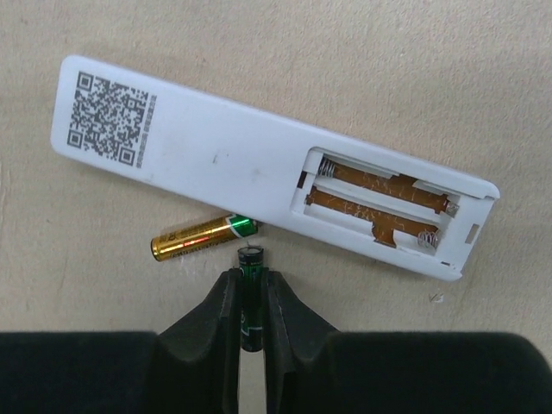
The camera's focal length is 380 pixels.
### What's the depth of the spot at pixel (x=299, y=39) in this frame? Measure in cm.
The spot at pixel (x=299, y=39) sits about 13.3 centimetres away.

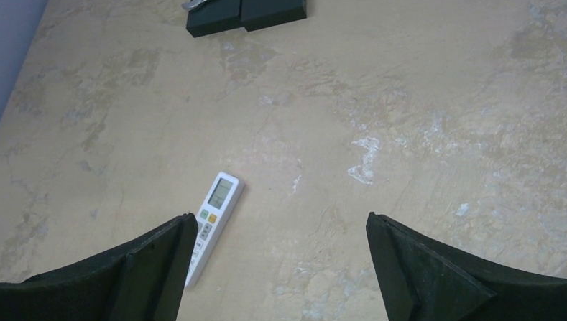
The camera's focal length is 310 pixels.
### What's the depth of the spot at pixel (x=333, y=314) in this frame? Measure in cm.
The spot at pixel (x=333, y=314) sits about 33.5 centimetres away.

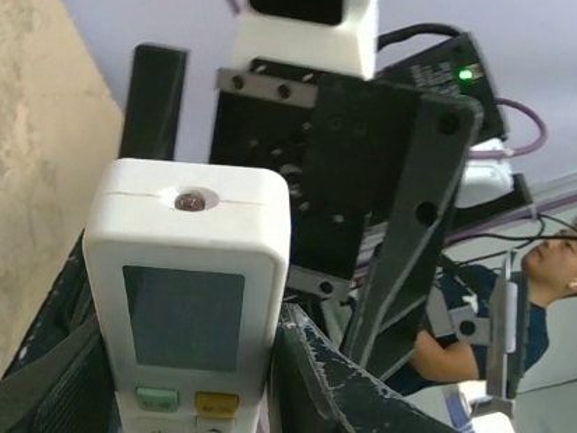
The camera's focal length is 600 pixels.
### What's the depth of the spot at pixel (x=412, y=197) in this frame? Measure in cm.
The spot at pixel (x=412, y=197) sits about 21.4 centimetres away.

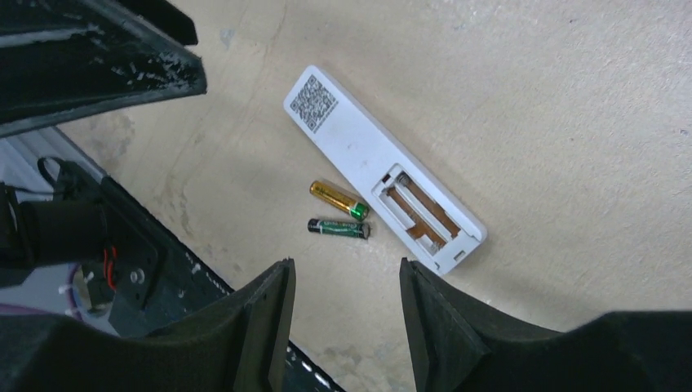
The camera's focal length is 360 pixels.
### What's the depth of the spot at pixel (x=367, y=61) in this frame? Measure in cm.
The spot at pixel (x=367, y=61) sits about 22.7 centimetres away.

